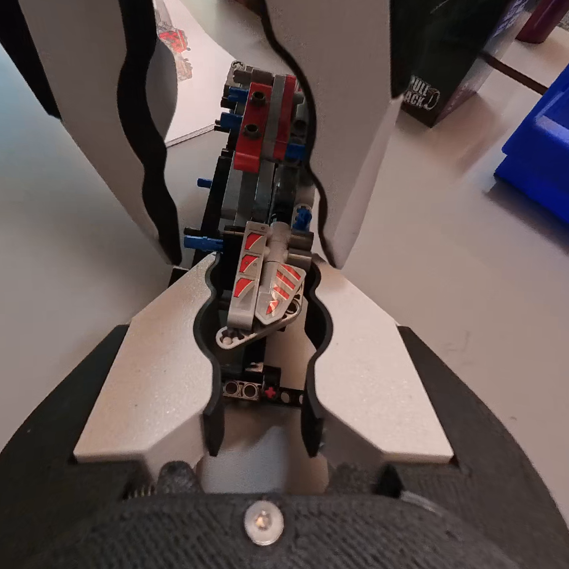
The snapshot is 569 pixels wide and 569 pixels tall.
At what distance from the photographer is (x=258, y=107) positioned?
11.8cm

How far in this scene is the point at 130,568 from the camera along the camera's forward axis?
0.04 meters

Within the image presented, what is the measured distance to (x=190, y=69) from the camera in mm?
271

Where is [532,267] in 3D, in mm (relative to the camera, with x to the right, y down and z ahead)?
(162, -11, 235)

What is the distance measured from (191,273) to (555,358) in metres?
0.21

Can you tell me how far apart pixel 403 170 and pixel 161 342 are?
0.23m

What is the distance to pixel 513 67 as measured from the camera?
371 millimetres

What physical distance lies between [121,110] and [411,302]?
173 mm

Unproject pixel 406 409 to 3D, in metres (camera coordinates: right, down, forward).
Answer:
(0.025, 0.026, 0.072)

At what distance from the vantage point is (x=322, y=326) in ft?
0.33

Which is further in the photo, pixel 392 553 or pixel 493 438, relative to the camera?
pixel 493 438

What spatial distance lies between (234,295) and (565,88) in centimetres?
26.9

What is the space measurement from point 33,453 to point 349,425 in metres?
0.06

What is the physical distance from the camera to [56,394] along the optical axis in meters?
0.07

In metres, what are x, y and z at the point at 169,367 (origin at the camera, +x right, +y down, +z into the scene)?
(-0.027, 0.019, 0.078)

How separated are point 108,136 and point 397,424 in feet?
0.35

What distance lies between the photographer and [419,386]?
7.7 centimetres

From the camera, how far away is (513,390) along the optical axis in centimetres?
18.8

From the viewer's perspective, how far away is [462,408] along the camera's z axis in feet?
0.24
